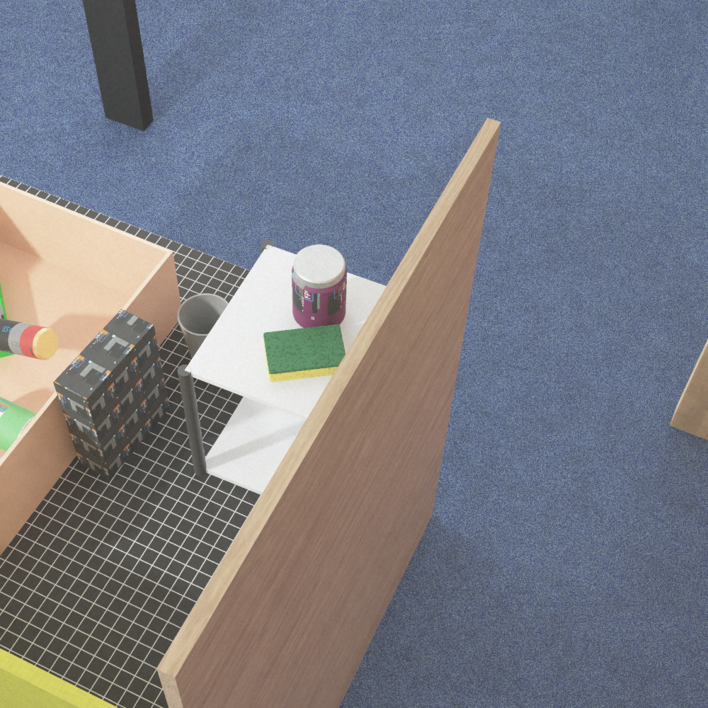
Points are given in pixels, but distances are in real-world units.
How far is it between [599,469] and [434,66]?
1.446m

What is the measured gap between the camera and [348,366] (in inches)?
50.33

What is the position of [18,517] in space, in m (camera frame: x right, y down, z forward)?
(-0.512, 0.249, 1.688)

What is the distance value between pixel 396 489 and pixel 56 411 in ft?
1.864

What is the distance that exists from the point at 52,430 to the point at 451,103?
6.377 feet

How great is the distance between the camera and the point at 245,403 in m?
1.852

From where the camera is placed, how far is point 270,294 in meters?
1.650

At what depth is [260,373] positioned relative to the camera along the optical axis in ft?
5.129

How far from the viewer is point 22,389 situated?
6.111 feet

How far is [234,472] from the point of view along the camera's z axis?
1771 millimetres

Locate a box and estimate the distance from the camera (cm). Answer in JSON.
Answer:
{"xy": [113, 393], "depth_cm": 165.0}

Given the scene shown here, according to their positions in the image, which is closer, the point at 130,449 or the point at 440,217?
the point at 440,217

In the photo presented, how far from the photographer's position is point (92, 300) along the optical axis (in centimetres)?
198.2

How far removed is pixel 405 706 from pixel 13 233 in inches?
46.31

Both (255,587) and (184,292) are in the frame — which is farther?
(184,292)

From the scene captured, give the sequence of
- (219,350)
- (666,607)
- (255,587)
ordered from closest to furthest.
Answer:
(255,587)
(219,350)
(666,607)

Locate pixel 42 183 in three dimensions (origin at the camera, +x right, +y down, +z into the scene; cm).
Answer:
(-84.9, -46.3, 301.6)

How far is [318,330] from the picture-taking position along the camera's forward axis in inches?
62.19
